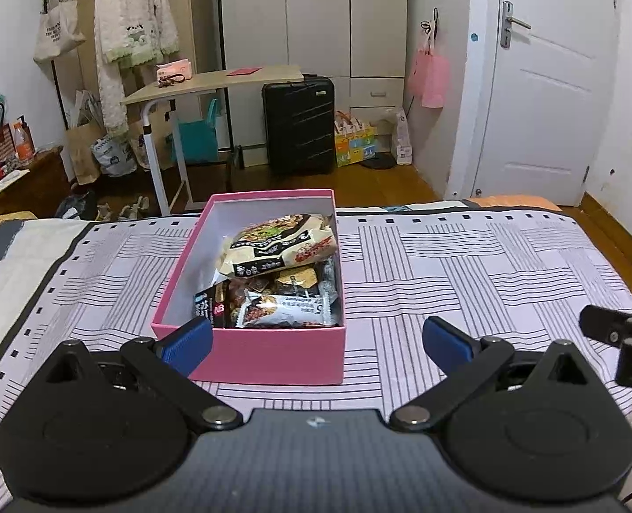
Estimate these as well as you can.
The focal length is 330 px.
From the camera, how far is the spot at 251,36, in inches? 54.6 in.
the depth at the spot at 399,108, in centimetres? 170.8 cm.
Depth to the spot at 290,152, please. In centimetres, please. 165.7 cm.
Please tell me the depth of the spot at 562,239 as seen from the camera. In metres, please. 0.555 m.
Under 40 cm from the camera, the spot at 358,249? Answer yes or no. No.
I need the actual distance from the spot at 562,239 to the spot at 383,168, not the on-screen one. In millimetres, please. 1363 mm.
